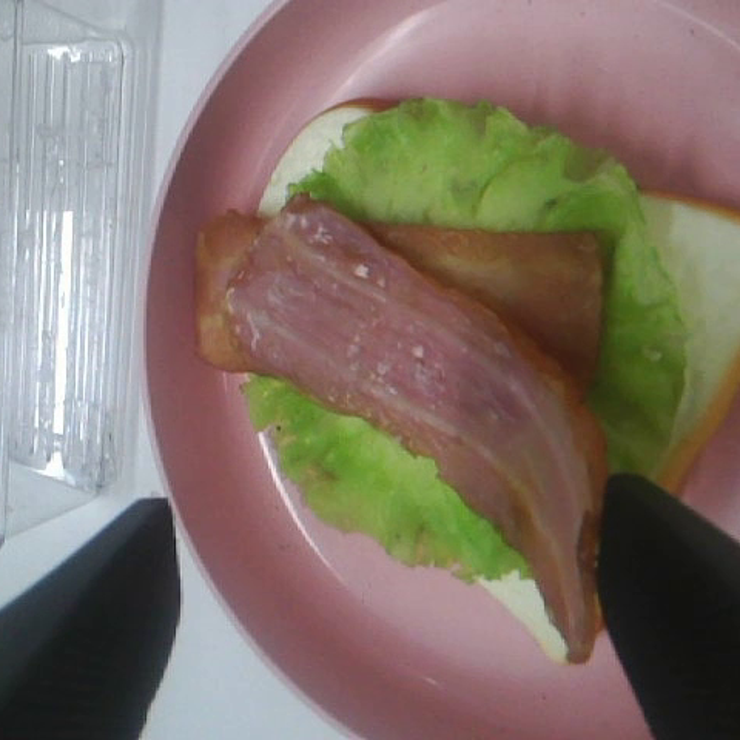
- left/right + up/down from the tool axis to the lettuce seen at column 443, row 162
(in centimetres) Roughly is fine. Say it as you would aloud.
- Right two centimetres, up five centimetres.
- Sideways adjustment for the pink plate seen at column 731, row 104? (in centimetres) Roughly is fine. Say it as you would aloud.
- Right eight centimetres.
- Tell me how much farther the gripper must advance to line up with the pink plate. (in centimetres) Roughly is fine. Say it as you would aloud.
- Six centimetres.
